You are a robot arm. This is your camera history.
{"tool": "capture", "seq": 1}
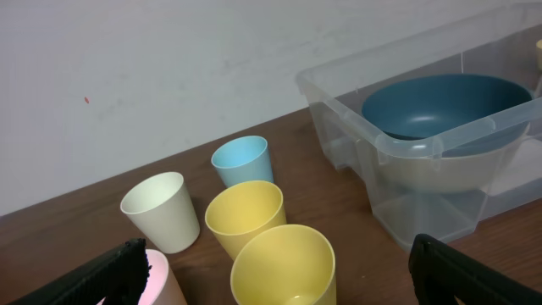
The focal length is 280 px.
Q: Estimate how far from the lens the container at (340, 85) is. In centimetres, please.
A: 41 centimetres
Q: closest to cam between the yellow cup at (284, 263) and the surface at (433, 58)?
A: The yellow cup at (284, 263)
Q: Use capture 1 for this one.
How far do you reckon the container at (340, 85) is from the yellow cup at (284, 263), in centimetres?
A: 28 centimetres
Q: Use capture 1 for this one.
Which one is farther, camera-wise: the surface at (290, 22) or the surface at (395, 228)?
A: The surface at (290, 22)
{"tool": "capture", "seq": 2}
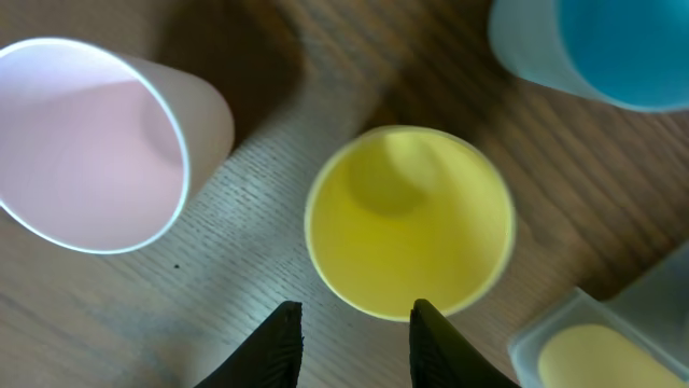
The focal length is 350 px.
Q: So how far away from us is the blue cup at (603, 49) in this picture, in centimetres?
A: 16 centimetres
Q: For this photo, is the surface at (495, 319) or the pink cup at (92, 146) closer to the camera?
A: The pink cup at (92, 146)
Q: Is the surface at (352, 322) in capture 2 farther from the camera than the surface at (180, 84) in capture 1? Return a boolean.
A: False
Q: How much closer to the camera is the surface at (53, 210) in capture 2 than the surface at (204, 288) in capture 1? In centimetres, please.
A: 16 centimetres
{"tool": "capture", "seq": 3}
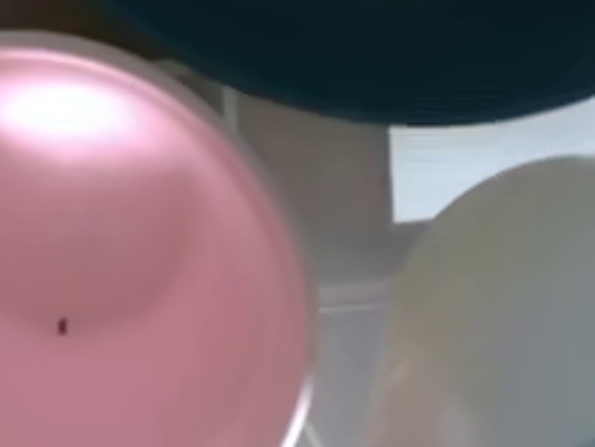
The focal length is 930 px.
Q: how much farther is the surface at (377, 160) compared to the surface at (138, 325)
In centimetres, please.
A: 5 centimetres
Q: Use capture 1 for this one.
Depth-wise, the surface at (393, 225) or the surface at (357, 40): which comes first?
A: The surface at (393, 225)
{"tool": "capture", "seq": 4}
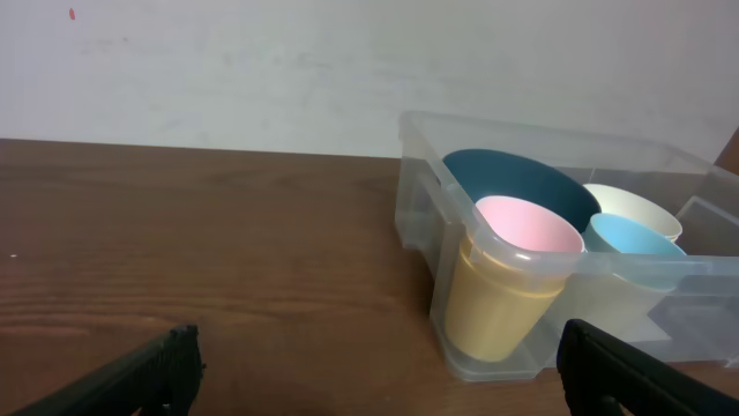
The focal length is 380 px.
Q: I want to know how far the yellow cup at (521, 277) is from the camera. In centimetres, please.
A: 23 centimetres
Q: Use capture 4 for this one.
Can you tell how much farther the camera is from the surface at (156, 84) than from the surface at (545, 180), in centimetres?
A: 8 centimetres
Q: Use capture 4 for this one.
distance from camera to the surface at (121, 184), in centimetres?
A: 46 centimetres
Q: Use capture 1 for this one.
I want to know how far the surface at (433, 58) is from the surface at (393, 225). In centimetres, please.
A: 30 centimetres
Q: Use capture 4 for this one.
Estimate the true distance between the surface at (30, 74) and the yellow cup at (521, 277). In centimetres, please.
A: 63 centimetres
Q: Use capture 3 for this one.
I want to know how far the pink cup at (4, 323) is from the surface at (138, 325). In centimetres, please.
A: 3 centimetres
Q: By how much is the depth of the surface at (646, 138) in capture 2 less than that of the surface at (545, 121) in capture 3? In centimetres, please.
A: 6 centimetres
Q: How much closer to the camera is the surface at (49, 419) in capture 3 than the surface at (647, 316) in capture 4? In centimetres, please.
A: 11 centimetres
